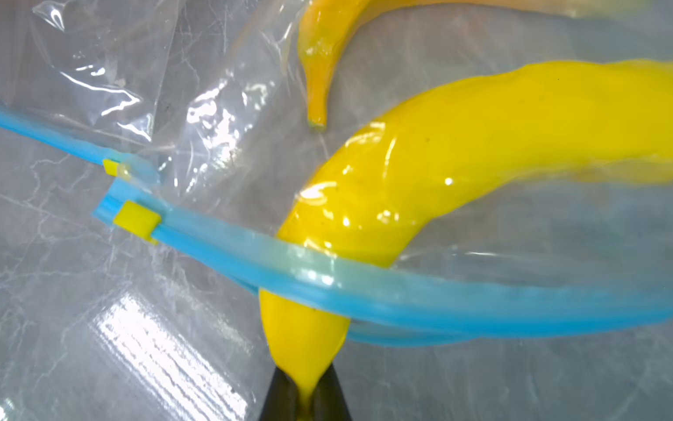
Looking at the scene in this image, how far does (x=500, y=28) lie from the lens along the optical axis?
177mm

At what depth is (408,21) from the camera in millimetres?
174

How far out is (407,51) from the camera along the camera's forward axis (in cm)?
17.1

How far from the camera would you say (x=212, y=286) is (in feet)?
0.463

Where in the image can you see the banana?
[485,142]

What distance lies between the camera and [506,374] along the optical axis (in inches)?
5.79

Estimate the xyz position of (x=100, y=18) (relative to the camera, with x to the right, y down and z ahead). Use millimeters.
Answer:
(-144, -109, 159)

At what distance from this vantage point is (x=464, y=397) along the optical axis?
0.471 feet

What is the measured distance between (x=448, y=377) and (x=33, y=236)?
0.215 m

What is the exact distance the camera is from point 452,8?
0.178m

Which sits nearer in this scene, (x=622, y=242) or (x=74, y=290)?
(x=74, y=290)

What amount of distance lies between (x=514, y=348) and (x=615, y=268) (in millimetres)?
63

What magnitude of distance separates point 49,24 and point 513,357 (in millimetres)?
305

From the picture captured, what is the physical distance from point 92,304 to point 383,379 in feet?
0.470

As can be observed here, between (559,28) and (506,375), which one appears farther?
(559,28)

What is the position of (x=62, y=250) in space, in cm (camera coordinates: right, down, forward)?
(-14.0, 1.9, 13.7)

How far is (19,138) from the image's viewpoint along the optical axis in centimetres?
14.3
